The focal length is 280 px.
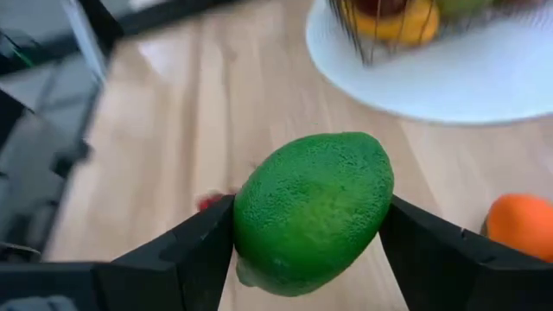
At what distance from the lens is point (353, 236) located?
8.9 cm

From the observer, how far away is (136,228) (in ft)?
1.001

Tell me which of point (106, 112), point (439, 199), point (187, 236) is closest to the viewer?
point (187, 236)

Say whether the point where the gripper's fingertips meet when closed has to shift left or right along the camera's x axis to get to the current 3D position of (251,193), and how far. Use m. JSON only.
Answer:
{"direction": "left", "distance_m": 0.020}

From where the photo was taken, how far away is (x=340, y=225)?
8.7 cm

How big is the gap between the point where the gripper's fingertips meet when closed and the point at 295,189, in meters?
0.023

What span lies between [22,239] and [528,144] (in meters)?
0.522

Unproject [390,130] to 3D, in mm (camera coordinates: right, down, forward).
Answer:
(117, -28, 291)

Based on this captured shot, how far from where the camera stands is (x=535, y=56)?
290mm

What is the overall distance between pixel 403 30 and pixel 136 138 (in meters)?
0.357

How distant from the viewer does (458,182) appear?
0.247m

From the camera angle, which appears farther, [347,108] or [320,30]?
[320,30]

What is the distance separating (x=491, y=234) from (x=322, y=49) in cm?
28.1

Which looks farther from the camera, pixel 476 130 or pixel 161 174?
pixel 161 174

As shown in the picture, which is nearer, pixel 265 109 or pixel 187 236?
pixel 187 236

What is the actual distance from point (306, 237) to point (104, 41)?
0.596 m

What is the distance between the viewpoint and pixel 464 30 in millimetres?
330

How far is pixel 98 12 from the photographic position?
0.490 m

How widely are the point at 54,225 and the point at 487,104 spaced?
506mm

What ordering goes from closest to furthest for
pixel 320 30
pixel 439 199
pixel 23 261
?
1. pixel 439 199
2. pixel 23 261
3. pixel 320 30

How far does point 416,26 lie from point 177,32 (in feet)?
1.296

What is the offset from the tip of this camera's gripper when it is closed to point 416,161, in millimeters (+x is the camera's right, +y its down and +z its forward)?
(123, -15, 157)

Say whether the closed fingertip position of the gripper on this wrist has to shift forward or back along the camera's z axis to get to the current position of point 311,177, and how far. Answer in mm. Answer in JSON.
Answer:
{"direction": "back", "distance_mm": 21}

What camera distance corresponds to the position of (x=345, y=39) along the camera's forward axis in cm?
37.1

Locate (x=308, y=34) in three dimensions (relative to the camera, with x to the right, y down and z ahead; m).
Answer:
(0.044, -0.174, 0.397)

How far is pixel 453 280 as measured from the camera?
6.4 centimetres

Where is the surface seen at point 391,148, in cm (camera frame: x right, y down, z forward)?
(11.5, -0.9, 28.0)
